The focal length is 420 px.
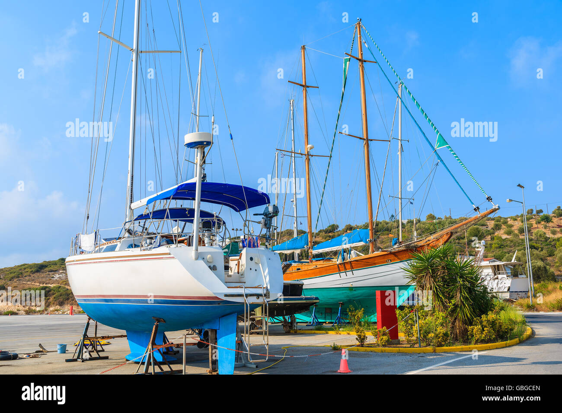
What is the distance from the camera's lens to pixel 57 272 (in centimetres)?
6288

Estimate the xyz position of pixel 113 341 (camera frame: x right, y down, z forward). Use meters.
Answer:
(-6.99, 5.62, 17.31)

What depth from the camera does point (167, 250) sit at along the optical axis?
816 cm

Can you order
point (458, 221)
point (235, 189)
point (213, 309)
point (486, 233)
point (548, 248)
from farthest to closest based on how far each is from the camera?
1. point (486, 233)
2. point (548, 248)
3. point (458, 221)
4. point (235, 189)
5. point (213, 309)

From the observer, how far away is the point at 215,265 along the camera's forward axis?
8.59 meters

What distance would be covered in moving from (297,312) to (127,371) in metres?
9.69

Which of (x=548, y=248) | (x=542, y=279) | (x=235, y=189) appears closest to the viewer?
(x=235, y=189)

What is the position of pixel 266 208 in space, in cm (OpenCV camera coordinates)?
(-39, 4, 1095)

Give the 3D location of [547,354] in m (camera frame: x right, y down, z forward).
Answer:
(6.48, 3.61, 10.12)

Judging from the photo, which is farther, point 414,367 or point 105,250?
point 105,250

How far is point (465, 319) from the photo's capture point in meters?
12.2

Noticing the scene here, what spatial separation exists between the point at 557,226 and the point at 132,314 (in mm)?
80331

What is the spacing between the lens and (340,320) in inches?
829

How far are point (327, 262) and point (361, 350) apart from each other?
10.8 metres

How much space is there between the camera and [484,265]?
127ft

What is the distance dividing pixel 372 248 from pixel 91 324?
19.2m

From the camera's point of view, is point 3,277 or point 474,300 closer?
point 474,300

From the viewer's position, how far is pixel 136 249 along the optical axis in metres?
9.13

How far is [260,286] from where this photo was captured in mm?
9078

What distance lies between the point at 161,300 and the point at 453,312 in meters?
8.66

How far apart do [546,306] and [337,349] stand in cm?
2252

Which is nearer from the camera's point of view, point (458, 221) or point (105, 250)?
point (105, 250)
